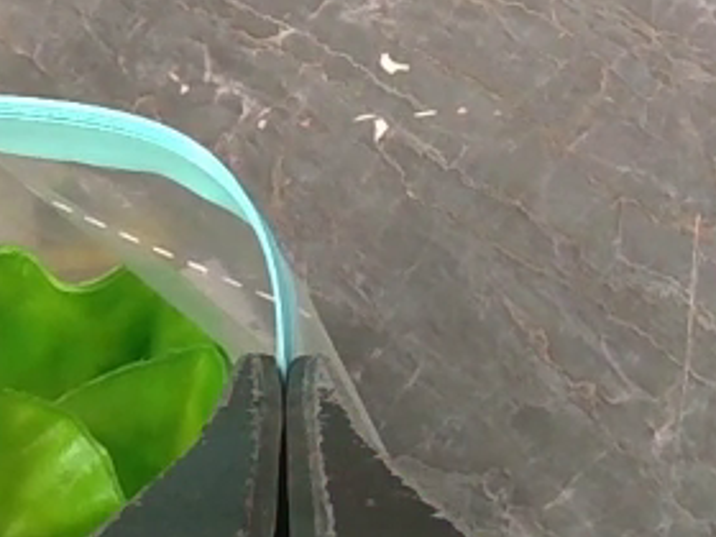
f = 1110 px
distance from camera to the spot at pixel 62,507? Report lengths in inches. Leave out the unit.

7.0

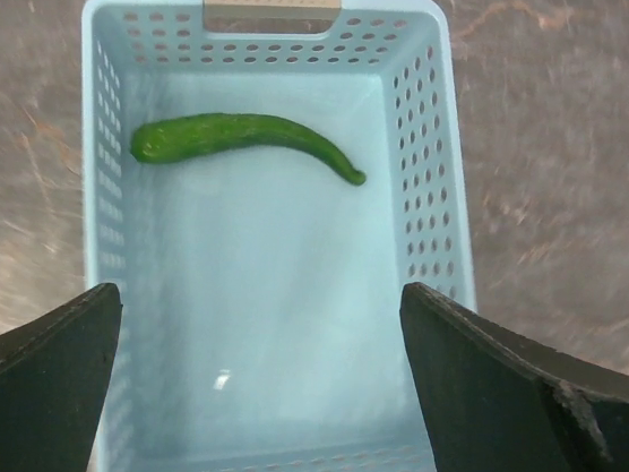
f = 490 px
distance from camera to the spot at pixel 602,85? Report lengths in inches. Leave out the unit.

16.9

